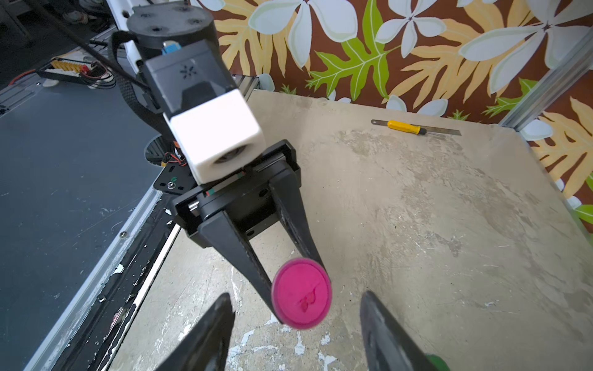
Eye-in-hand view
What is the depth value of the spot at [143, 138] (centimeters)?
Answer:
It's roughly 45.7 centimeters from the lens.
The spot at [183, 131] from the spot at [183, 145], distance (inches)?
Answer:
0.2 inches
